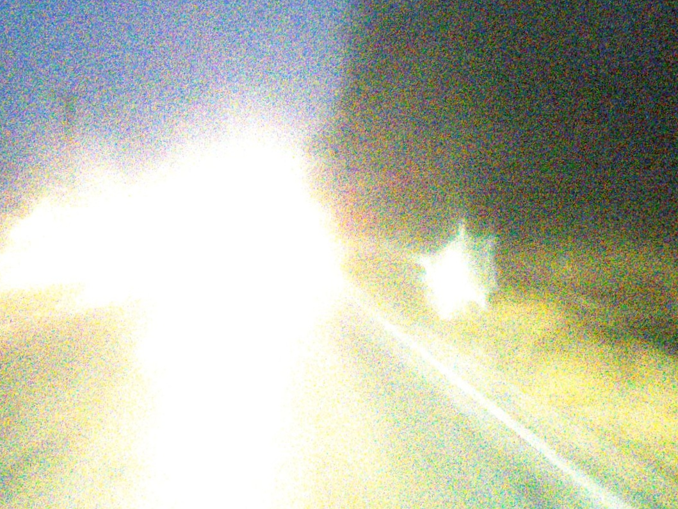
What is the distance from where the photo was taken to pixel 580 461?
23.2ft

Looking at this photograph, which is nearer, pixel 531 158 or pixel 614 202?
pixel 614 202

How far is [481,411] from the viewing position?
8.96 meters

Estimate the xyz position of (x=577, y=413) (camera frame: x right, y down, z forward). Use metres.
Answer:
(1.86, 1.18, 8.19)

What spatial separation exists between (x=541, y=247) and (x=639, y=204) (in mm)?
5678

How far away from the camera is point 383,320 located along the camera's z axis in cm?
1739

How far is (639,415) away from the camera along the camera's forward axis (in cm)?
700

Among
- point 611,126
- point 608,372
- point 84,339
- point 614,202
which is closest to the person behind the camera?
point 608,372

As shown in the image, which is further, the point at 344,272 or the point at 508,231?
the point at 508,231

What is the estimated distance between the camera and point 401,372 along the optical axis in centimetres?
1132

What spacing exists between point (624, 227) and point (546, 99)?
7780mm

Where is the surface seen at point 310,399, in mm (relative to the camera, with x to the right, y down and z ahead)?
(-263, 1252, 9390)

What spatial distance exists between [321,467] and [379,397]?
2459 millimetres

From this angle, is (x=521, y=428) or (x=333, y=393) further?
(x=333, y=393)

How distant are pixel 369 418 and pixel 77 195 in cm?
3565

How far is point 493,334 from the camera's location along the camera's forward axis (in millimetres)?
11393

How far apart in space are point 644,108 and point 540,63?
4.80 metres

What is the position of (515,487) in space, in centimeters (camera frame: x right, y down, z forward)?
(107, 134, 635)

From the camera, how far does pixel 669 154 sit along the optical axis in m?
18.9

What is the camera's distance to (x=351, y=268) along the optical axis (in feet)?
97.6

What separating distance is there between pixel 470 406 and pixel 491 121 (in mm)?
25567

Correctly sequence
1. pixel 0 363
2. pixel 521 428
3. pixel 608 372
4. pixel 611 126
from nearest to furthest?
pixel 521 428 → pixel 608 372 → pixel 0 363 → pixel 611 126

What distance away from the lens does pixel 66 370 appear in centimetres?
1104
